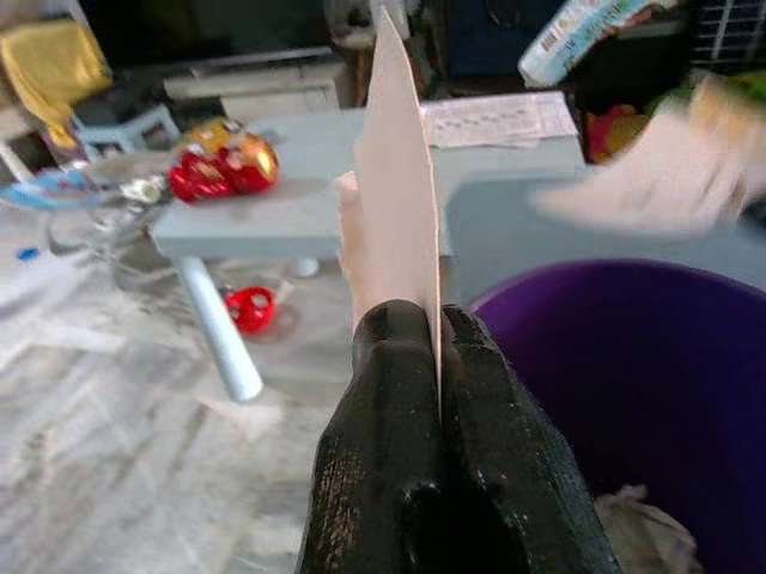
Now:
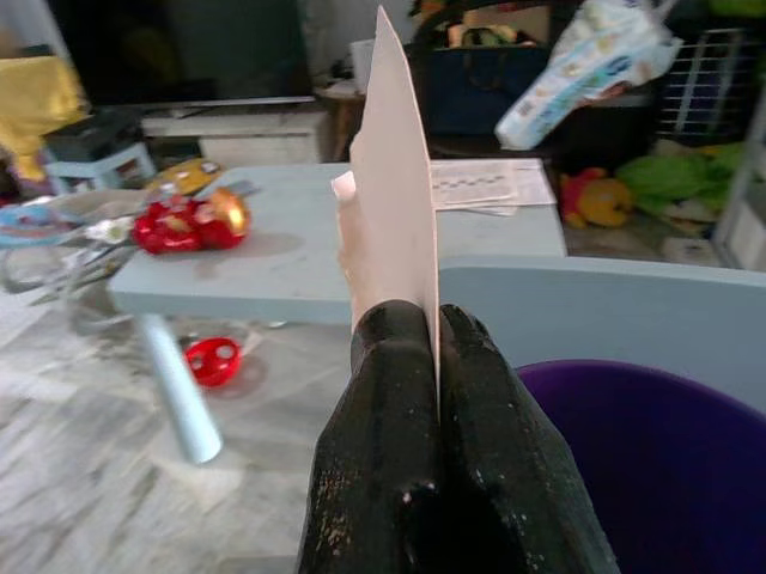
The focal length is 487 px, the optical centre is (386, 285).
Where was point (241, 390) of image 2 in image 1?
[277, 335]
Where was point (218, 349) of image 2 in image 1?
[253, 299]
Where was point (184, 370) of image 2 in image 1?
[224, 313]
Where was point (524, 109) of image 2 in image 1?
[547, 43]
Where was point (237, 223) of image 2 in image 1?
[266, 167]
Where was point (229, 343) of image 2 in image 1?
[263, 293]
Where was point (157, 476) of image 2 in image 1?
[205, 414]
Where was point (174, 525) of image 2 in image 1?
[224, 455]
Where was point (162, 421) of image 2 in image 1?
[206, 367]
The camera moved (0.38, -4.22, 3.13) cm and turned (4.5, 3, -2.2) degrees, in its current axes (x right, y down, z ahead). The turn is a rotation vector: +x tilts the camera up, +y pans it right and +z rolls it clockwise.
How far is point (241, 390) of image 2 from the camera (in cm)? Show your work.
Same point in image 1: (277, 335)
Lens distortion: small
With the camera's turn undone = (277, 335) rotated by (-4.5, -3, 2.2) degrees = (246, 370)
Shift in y = 370 - 390 = -20 px
Pixels from centre = 370 - 285 = 85 px
Depth = (focal length * move down - pixels from centre * move ahead) / shift = (487 * (-4.22) - 85 * 3.13) / (-20) = (-2055.14 - 266.05) / (-20) = -2321.19 / (-20) = 116.1 cm
